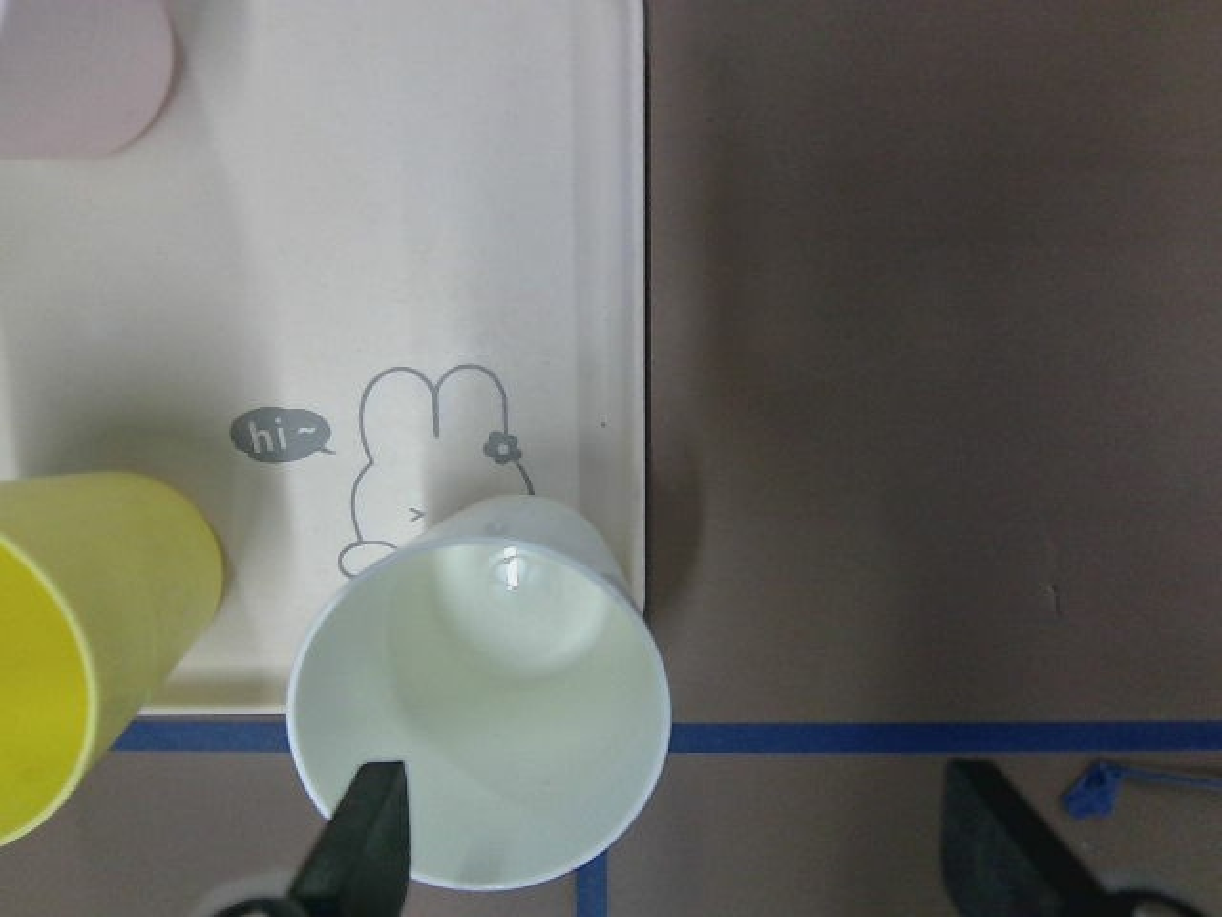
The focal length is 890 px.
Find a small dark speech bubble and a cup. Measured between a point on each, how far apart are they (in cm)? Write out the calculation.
Small dark speech bubble: pixel (273, 434), depth: about 25.3 cm
Cup: pixel (489, 660), depth: about 26.6 cm
Offset across the image: about 9.0 cm
Depth offset = 26.6 - 25.3 = 1.3 cm
Distance = sqrt(offset across the image^2 + depth offset^2) = sqrt(9.0^2 + 1.3^2) = 9.1 cm
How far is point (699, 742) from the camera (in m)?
0.272
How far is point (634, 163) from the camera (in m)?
0.238
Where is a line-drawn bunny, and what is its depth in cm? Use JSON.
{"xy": [440, 444], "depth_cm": 25.3}
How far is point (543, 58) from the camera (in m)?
0.234
